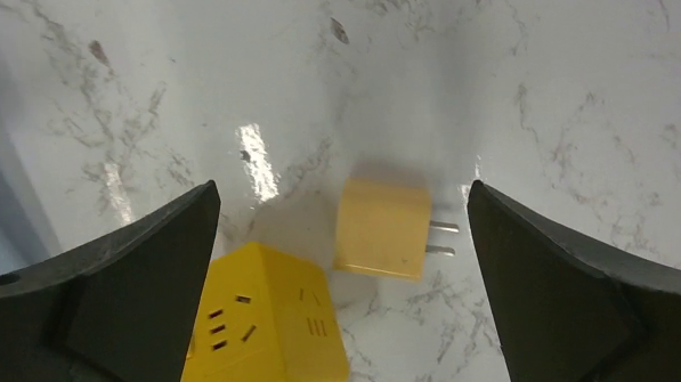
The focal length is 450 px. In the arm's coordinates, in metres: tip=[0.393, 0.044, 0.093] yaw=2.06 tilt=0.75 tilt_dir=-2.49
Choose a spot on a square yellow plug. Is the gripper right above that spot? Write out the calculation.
Square yellow plug: at (384, 218)
Spot straight below the gripper: (366, 154)
Error right in the picture ≈ 0.011 m
Error up in the picture ≈ -0.024 m
Picture right, in the arm's axes = (cos(yaw), sin(yaw)) = (cos(2.06), sin(2.06)) = (-0.470, 0.883)
Picture up, in the arm's axes = (-sin(yaw), cos(yaw)) = (-0.883, -0.470)
Move = error right · picture right + error up · picture up = 0.011 · (-0.470, 0.883) + (-0.024) · (-0.883, -0.470) = (0.016, 0.021) m
Goal = tip + move = (0.393, 0.044) + (0.016, 0.021) = (0.409, 0.065) m
Distance to move = √(0.016² + 0.021²) = 0.026 m
Lined up (within 0.02 m)? 0.026 ≥ 0.02, so no
